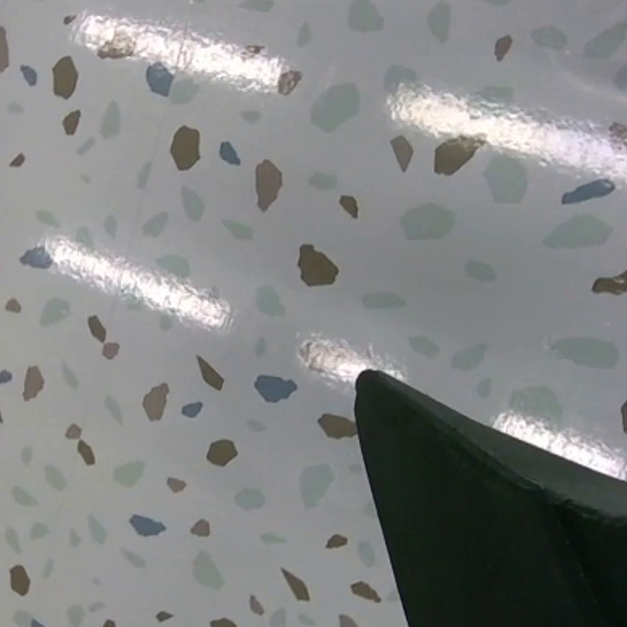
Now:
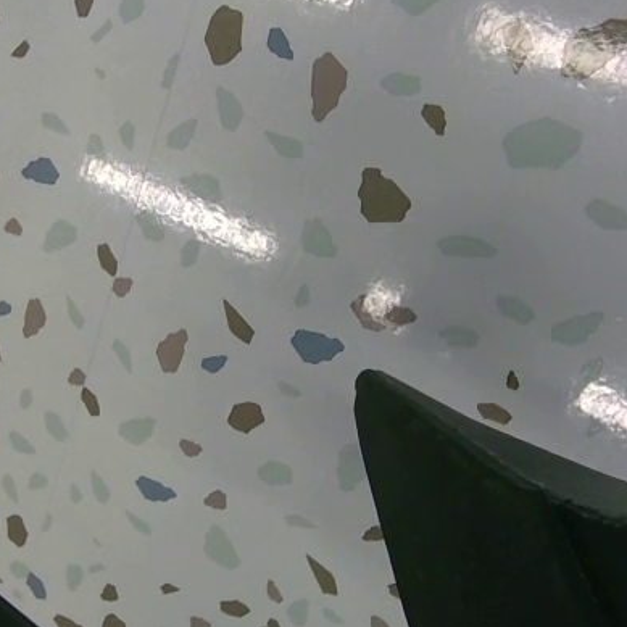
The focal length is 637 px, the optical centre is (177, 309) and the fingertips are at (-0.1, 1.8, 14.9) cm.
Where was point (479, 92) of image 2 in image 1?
[379, 186]
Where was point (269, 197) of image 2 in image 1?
[229, 270]
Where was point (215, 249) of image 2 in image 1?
[187, 313]
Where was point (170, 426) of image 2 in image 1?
[157, 467]
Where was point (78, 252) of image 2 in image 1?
[71, 324]
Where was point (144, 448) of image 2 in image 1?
[135, 489]
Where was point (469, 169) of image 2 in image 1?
[378, 242]
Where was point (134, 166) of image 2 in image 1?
[117, 251]
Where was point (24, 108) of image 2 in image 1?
[21, 207]
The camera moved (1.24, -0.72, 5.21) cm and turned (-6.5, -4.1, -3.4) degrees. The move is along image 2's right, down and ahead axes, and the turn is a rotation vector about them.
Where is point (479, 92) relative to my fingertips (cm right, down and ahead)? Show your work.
Same point in image 1: (379, 186)
Lens distortion: small, but the point shifts too little to triangulate reliably
Depth ≈ 18.5 cm
Right of the camera ≈ 8.9 cm
Down from the camera ≈ -6.4 cm
From the fingertips = (right, down, depth) − fingertips = (8.9, -6.4, 18.5) − (-0.1, 1.8, 14.9) = (9.0, -8.2, 3.6) cm
Between the fingers? no
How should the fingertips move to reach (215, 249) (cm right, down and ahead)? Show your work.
Same point in image 1: (187, 313)
Lens distortion: small
With the camera's turn undone = (187, 313) rotated by (6.5, 4.1, 3.4) degrees = (235, 242)
Disparity in x = 235 − 215 = 20 px
Pixels from centre = 235 − 177 = 58 px
Depth = (focal length × move right − pixels from centre × move ahead) ÷ disparity = (637 × 1.24 − 58 × 5.21) ÷ 20 = (789.88 − 302.18) ÷ 20 = 487.7 ÷ 20 = 24.4 cm
Right of the camera = (x − centre x) × depth ÷ focal length = (215 − 177) × 24.4 ÷ 637 = 1.5 cm
Down from the camera = (y − centre y) × depth ÷ focal length = (249 − 309) × 24.4 ÷ 637 = -2.3 cm
From the fingertips = (right, down, depth) − fingertips = (1.5, -2.3, 24.4) − (-0.1, 1.8, 14.9) = (1.6, -4.1, 9.5) cm
Between the fingers? no
